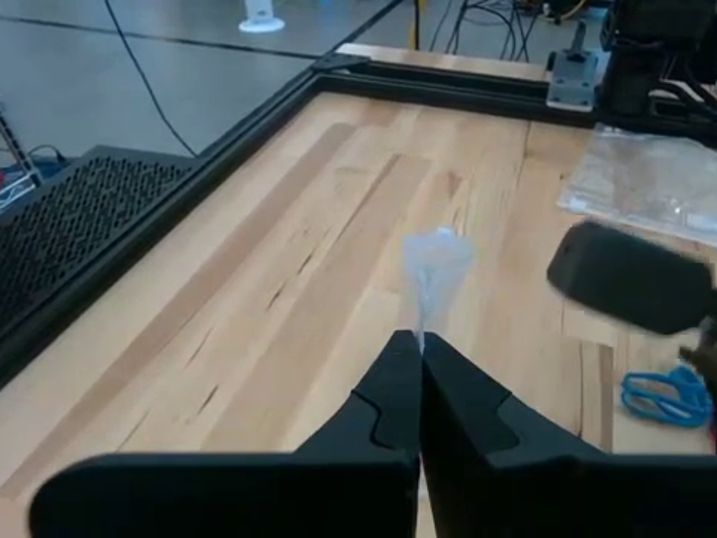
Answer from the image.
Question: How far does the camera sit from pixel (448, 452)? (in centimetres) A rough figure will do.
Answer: approximately 7 centimetres

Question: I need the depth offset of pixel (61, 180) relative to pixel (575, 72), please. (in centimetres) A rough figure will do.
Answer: approximately 19 centimetres

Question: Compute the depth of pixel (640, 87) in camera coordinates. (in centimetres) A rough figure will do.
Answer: approximately 50 centimetres

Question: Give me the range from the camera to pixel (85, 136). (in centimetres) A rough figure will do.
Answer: approximately 227 centimetres

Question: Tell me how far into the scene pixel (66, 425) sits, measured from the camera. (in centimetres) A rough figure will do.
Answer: approximately 29 centimetres

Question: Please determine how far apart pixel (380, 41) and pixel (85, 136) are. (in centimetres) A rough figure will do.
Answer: approximately 186 centimetres

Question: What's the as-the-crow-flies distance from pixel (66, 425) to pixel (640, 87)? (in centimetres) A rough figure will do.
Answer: approximately 59 centimetres

